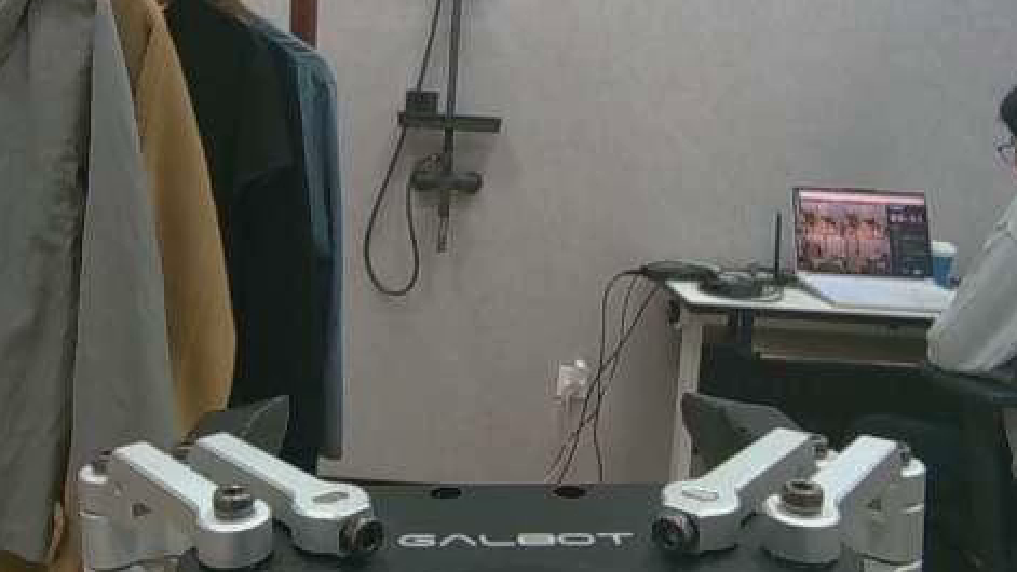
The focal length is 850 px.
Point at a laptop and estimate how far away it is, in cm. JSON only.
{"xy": [860, 238], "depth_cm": 212.1}
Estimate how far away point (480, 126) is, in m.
2.253
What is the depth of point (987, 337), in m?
1.406
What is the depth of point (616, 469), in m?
2.397
